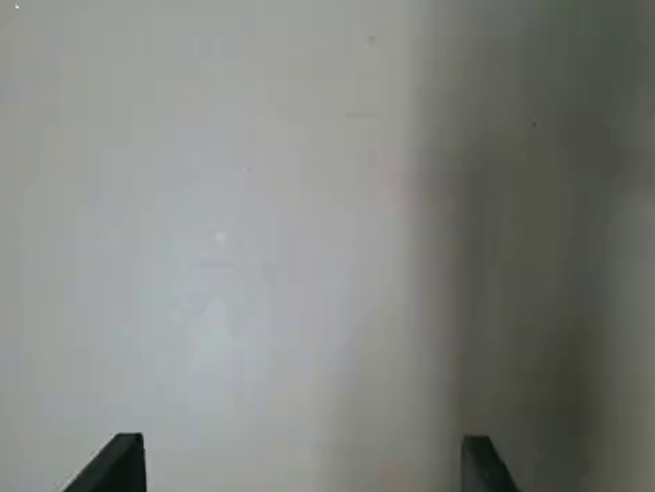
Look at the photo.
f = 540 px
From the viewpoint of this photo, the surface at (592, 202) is 22.5in away.
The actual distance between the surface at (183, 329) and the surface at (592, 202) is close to 18.4in.
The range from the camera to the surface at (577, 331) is 23.4in.
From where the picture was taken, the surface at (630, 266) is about 22.9in away.
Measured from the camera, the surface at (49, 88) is 22.4in away.
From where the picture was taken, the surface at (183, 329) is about 23.8in away.
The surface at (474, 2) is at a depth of 21.5in.
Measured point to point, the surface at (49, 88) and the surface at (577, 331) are 24.6in apart.
